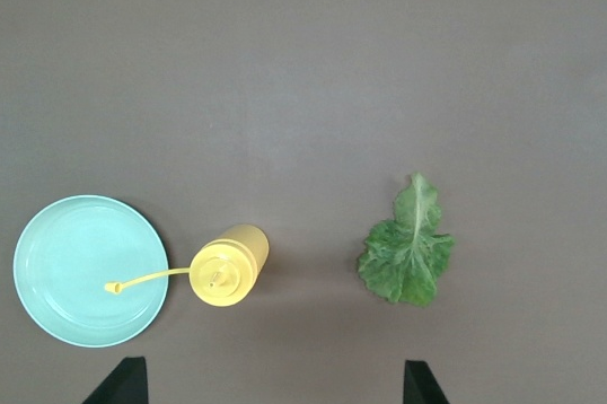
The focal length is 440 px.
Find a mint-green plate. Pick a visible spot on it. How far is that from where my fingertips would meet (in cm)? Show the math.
Where the fingertips would meet: at (279, 372), depth ≈ 16.4 cm
Mint-green plate: at (86, 242), depth ≈ 56.9 cm
Forward = object depth − fingertip depth = 56.9 − 16.4 = 40.5 cm
Right of the fingertips ≈ -28.0 cm
Down from the fingertips ≈ -2.2 cm
Distance = √(forward² + right² + down²) = √(40.5² + (-28.0)² + (-2.2)²) = 49.3 cm
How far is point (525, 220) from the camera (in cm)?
57.9
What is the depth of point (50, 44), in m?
0.556
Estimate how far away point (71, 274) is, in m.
0.573
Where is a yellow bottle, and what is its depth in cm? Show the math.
Position in the image: (227, 266)
Opposite edges: (206, 244), (253, 283)
Apparent span = √((253 − 206)² + (283 − 244)²) = 61 px
True span ≈ 5.8 cm
Distance = focal length × true span / apparent span = 440 × 5.8 / 61 = 41.8 cm
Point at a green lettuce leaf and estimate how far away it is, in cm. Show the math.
Position in the image: (402, 262)
Opposite edges: (385, 298), (437, 193)
Apparent span = √((437 − 385)² + (298 − 193)²) = 117 px
True span ≈ 15.4 cm
Distance = focal length × true span / apparent span = 440 × 15.4 / 117 = 57.9 cm
